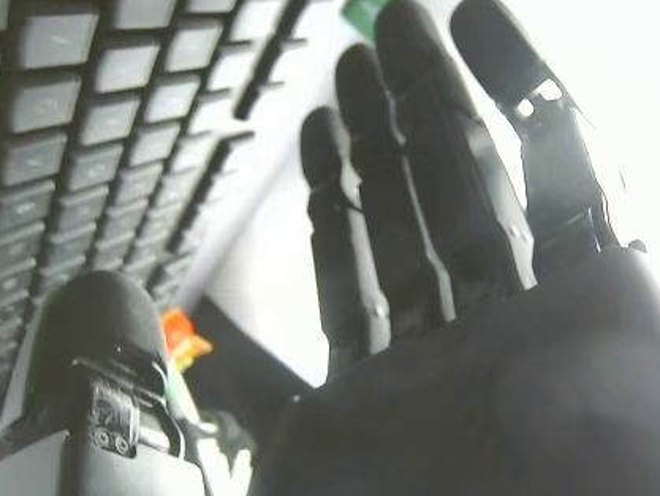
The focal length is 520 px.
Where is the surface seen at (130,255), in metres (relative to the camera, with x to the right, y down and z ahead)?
(-0.089, 0.004, 0.245)

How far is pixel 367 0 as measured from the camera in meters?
0.329

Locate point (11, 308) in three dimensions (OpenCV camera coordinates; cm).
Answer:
(-11.8, 2.3, 20.9)

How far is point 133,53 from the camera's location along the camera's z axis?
0.479 feet

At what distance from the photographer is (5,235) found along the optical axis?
0.566 feet

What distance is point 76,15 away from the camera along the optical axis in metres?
0.124

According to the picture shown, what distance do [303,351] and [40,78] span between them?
0.601m

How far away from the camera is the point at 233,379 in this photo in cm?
72.7

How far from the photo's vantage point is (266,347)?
74.0cm

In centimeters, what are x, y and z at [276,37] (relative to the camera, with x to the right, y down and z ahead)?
(-1.9, -7.6, 19.3)

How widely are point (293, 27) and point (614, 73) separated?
305 mm

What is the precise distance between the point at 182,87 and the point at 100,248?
8.2cm

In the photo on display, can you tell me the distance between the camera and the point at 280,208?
593 mm

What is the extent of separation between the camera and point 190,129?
0.196 meters

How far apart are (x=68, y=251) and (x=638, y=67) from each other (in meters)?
0.395

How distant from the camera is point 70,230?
0.197 metres

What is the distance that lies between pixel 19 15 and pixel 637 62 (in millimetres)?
402

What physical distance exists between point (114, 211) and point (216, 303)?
0.549 m
